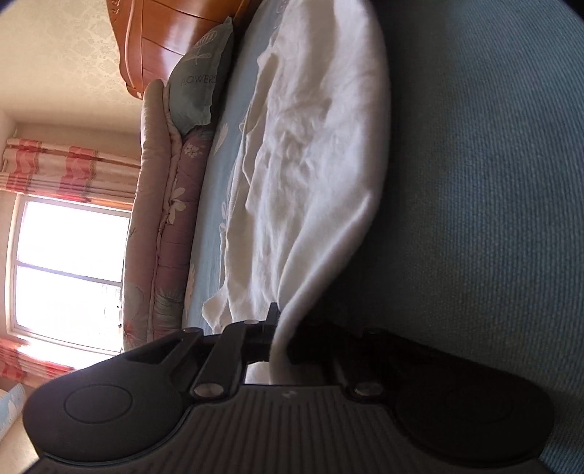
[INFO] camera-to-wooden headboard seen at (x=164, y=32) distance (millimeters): 772
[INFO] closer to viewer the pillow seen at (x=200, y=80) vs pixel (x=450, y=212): pixel (x=450, y=212)
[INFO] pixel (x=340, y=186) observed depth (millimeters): 112
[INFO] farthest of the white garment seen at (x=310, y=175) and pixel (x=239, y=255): pixel (x=239, y=255)
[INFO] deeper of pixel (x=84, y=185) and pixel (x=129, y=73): pixel (x=84, y=185)
